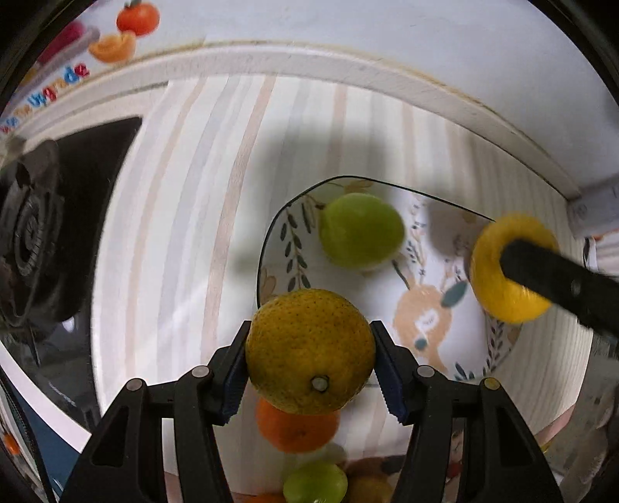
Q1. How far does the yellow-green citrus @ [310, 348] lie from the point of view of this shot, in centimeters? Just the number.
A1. 7.8

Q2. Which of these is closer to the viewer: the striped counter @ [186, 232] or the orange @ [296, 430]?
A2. orange

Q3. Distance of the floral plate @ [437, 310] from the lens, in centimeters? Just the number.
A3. 19.3

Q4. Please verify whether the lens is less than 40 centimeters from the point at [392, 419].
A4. yes

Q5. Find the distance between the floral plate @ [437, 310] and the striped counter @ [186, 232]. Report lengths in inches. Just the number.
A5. 9.3

